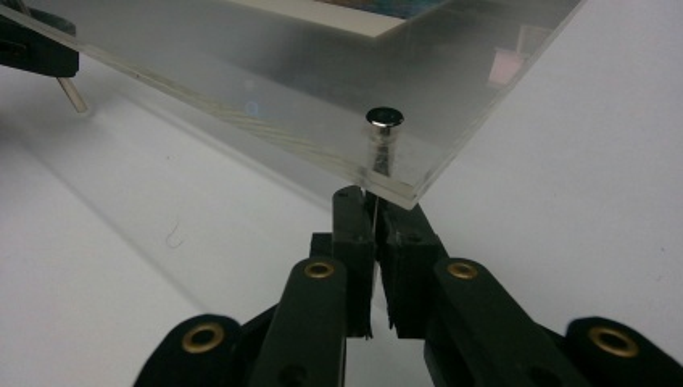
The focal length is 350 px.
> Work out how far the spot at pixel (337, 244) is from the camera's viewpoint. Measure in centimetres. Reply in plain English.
The spot at pixel (337, 244) is at a depth of 7.5 cm.
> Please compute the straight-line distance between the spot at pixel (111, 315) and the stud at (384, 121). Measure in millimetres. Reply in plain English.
Straight-line distance, the spot at pixel (111, 315) to the stud at (384, 121): 131 mm.
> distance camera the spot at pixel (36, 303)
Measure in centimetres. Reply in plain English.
Measured from the camera, the spot at pixel (36, 303) is 14.4 cm away.
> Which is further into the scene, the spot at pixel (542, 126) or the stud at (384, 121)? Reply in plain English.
Comparing how far the spot at pixel (542, 126) and the stud at (384, 121) are from the camera, the farther is the spot at pixel (542, 126).
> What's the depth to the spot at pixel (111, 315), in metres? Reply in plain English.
From where the picture was taken, the spot at pixel (111, 315) is about 0.138 m away.
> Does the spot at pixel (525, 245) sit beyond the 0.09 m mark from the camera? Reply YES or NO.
YES
